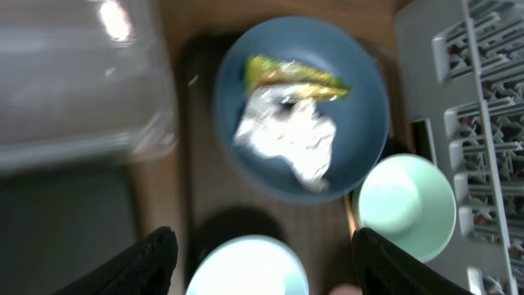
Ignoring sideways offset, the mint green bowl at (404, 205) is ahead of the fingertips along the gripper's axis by 0.207 m.
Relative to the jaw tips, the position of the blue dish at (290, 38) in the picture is higher.
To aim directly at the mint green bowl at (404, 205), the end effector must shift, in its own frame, down.
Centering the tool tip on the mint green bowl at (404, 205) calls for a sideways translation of 0.184 m to the right.
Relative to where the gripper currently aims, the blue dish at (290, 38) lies 0.030 m to the right and 0.051 m up.
